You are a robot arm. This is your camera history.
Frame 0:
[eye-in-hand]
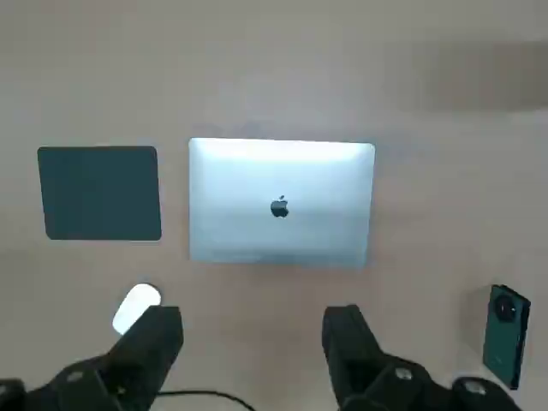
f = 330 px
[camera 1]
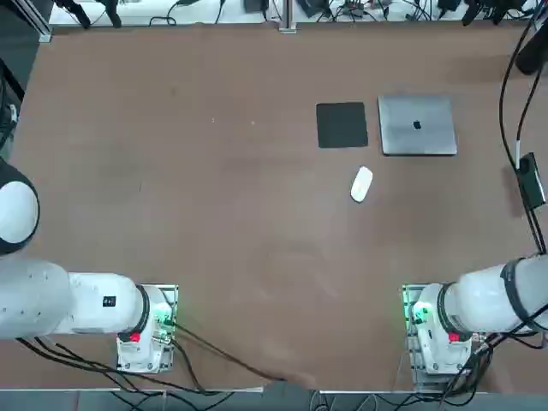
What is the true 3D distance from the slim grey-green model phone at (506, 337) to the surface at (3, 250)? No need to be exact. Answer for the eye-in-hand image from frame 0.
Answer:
0.89 m
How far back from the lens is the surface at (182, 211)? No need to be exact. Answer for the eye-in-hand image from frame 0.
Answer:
0.57 m
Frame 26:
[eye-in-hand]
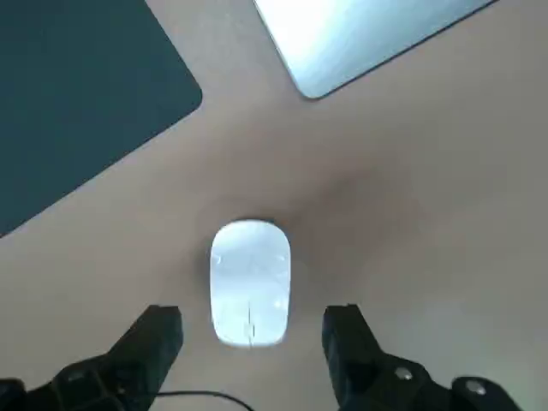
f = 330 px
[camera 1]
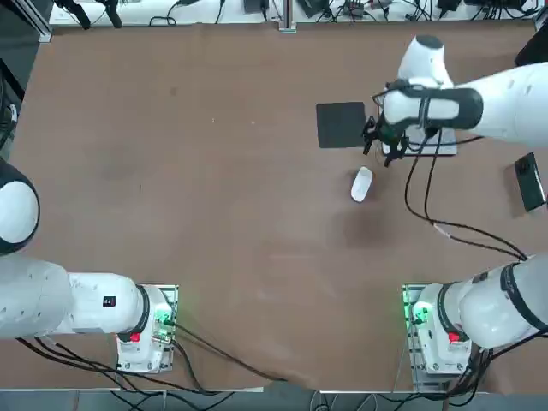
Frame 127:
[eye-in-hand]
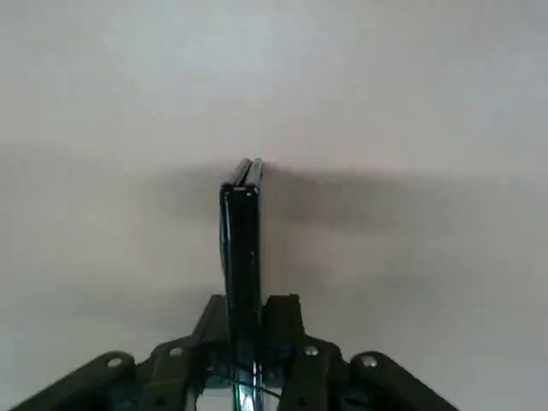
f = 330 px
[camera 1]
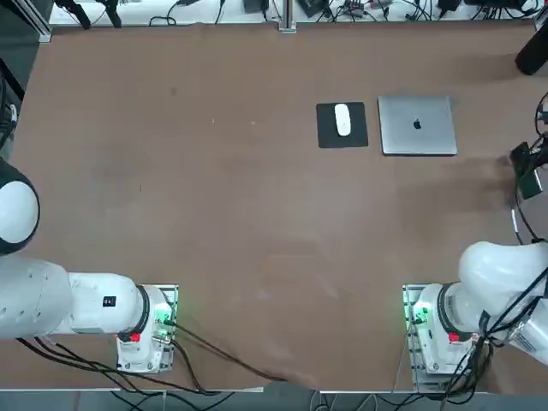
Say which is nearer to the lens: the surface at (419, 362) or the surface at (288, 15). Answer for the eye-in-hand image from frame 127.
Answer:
the surface at (288, 15)
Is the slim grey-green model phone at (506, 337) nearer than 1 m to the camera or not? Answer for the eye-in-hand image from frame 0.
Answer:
yes
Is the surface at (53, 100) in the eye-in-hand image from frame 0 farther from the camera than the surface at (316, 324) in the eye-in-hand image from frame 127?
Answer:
yes
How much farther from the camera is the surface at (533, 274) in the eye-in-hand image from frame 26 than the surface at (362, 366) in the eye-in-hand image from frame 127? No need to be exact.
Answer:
0.17 m
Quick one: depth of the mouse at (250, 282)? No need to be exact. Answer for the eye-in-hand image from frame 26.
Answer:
0.24 m
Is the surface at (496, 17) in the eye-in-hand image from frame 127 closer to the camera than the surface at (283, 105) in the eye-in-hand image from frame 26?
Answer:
yes
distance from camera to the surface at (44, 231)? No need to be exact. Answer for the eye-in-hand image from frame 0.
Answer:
0.59 m
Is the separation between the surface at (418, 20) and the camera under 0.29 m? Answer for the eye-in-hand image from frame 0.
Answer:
no
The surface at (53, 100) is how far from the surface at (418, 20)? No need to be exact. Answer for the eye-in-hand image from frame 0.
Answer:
0.61 m
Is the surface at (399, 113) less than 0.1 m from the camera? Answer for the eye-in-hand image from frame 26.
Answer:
no
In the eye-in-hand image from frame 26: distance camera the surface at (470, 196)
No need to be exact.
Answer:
0.24 m
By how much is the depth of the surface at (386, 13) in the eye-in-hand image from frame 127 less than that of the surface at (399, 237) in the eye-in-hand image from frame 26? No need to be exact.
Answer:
0.09 m
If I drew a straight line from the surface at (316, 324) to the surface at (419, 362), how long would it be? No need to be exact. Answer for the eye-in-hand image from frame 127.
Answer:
0.07 m
